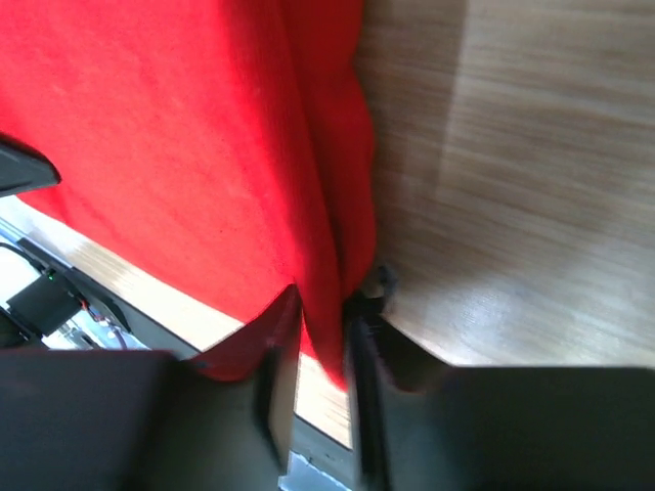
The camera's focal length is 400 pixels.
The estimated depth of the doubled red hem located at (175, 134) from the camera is 135 millimetres.
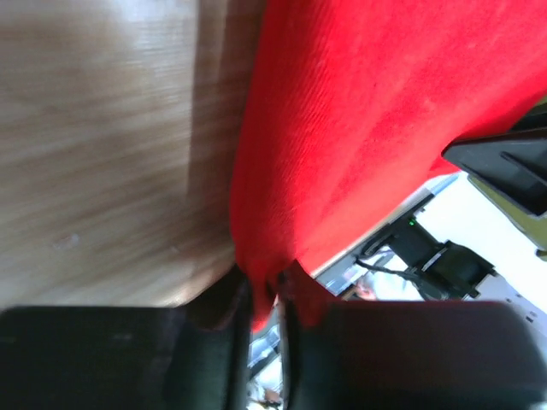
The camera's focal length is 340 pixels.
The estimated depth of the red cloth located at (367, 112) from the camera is 108 millimetres.
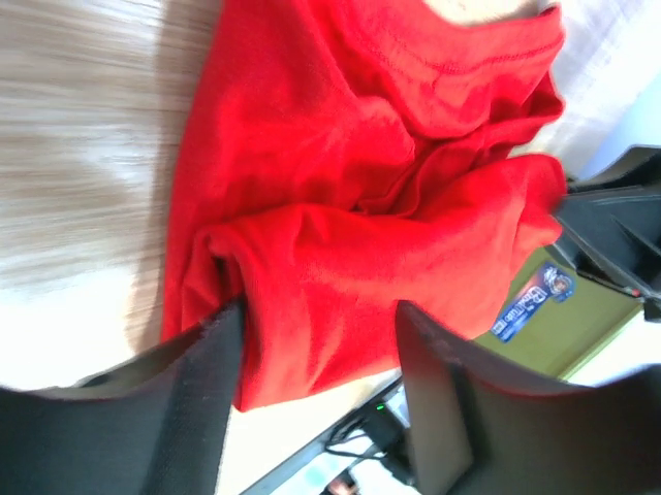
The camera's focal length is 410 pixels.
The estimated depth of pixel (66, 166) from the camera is 99 millimetres.
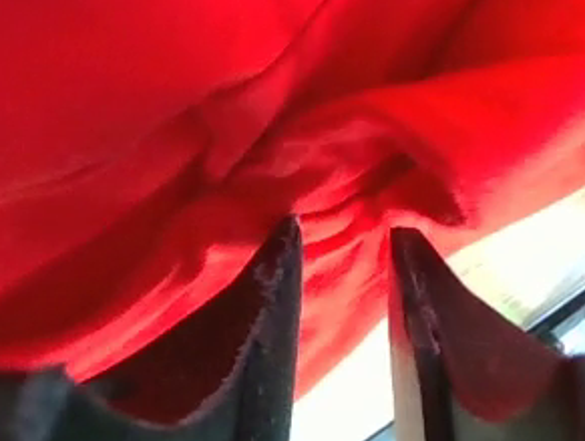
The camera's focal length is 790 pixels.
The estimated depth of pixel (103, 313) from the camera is 143 millimetres.
